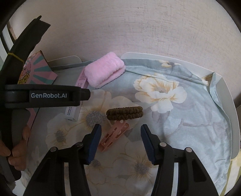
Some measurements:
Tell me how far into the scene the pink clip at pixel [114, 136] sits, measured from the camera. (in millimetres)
109 millimetres
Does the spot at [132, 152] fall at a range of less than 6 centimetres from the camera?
Nope
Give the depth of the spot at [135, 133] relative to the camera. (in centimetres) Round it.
12 centimetres
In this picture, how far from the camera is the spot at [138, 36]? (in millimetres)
131 millimetres
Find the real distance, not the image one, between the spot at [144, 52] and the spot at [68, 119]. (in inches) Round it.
7 inches
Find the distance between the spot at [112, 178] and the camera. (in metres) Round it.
0.09 metres
